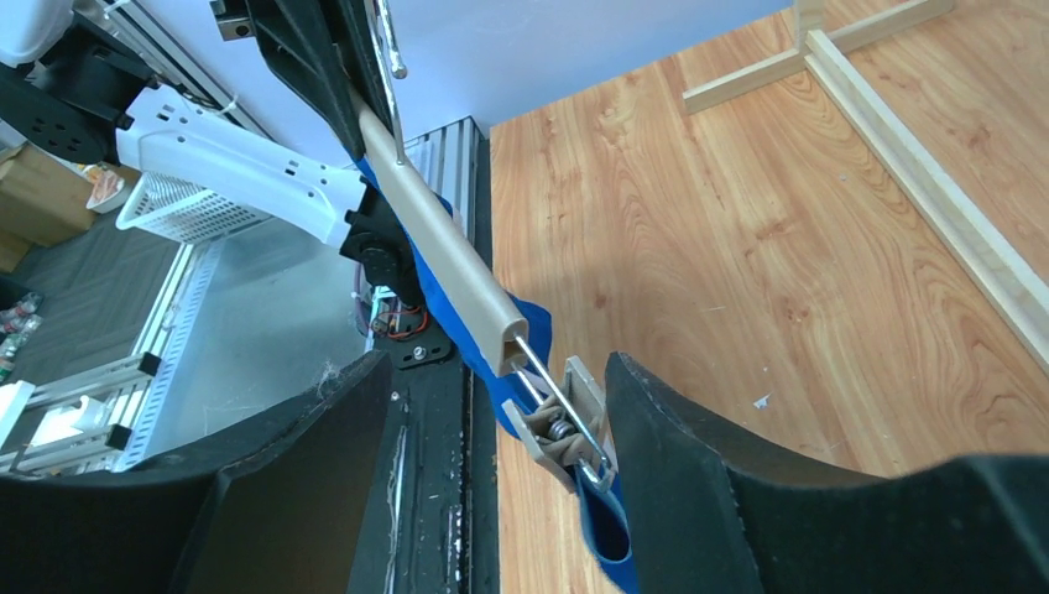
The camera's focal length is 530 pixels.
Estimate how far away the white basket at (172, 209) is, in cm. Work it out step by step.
Actual size ≈ 19.0 cm
Edge pixels: (129, 199), (246, 224)
Size in the image = sqrt((246 - 129)^2 + (224 - 199)^2) = 120 px
Distance from the camera = focal length * actual size / size in the image = 530 * 19.0 / 120 = 83.9 cm
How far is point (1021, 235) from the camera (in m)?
0.39
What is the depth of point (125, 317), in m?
2.49
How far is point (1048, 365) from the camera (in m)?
0.34
